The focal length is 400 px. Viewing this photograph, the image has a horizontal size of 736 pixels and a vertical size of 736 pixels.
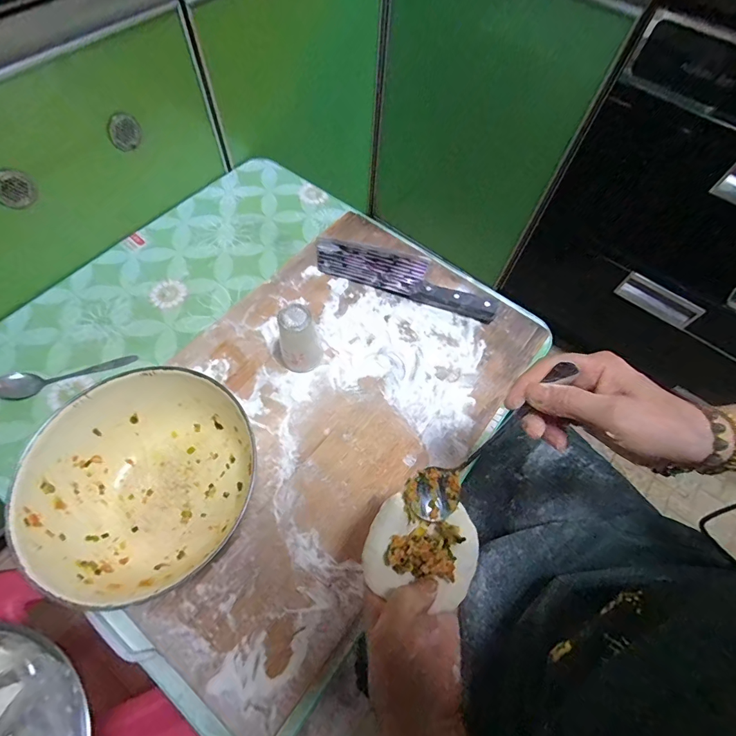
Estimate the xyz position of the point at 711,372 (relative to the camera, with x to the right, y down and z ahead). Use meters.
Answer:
(0.770, 0.009, 0.885)

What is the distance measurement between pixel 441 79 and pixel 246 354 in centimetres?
78.5

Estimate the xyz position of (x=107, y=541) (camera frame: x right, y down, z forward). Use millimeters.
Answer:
(-258, 172, 392)

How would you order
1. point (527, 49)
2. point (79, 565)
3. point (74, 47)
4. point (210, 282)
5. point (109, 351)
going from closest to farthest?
point (79, 565) → point (109, 351) → point (210, 282) → point (74, 47) → point (527, 49)

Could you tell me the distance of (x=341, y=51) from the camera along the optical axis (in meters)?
0.888

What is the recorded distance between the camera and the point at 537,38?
699 mm

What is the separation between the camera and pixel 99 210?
2.387 feet

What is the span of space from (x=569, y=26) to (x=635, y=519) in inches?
29.47

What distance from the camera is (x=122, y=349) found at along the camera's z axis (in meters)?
0.523

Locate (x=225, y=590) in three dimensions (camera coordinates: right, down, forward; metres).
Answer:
(-0.139, 0.217, 0.386)

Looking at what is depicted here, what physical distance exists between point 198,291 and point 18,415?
26.1cm

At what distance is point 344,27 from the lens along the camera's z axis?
0.847m

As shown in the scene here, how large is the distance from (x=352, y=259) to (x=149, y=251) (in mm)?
311

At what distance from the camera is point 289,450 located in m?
0.452

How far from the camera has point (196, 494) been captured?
1.399 ft

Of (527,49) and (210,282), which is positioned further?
(527,49)

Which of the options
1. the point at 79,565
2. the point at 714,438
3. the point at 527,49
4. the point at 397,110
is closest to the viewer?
the point at 714,438

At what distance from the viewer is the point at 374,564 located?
0.297 m

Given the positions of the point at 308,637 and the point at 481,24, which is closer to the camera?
the point at 308,637

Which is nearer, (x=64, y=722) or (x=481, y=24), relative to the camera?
(x=64, y=722)

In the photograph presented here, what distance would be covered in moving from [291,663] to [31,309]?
0.560m

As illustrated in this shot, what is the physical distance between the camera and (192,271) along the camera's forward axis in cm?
58.5

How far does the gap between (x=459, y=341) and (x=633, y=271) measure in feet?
1.775
